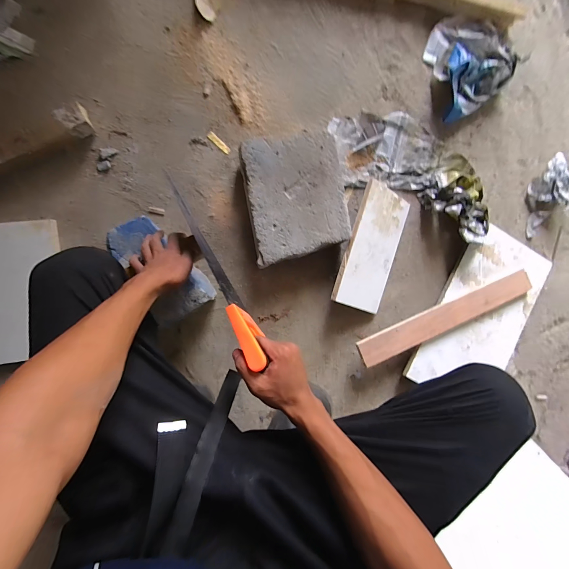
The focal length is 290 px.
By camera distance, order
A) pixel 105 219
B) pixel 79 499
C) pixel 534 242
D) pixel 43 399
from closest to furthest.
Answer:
pixel 43 399 → pixel 79 499 → pixel 105 219 → pixel 534 242

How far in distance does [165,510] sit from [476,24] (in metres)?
1.114

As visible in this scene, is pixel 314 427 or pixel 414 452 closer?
pixel 314 427

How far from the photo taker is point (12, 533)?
0.540 ft

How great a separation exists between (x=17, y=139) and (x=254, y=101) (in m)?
0.458

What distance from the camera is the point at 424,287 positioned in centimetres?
69.8

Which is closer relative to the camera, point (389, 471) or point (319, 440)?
point (319, 440)

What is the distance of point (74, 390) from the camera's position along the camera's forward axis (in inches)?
9.52

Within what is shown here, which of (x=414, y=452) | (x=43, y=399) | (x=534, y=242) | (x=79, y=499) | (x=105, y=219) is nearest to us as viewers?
(x=43, y=399)

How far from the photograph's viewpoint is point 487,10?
2.171 feet

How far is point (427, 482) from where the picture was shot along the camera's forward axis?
0.387 meters

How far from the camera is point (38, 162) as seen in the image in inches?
21.90

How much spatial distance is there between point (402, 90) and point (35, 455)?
866 mm

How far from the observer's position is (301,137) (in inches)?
22.83

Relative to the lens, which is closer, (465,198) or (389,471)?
(389,471)

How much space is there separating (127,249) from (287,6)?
63.8 cm

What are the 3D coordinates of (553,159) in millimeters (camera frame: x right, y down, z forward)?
(650, -301, 697)

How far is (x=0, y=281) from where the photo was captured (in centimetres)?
57.8

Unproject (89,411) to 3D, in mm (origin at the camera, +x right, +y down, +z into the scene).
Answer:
(-167, 109, 247)

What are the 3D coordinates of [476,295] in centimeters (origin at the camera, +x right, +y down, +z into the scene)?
(45.3, 2.5, 68.1)

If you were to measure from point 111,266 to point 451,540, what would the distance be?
99.1 cm

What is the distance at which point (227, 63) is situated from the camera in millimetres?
625

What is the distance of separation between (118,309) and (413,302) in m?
0.625
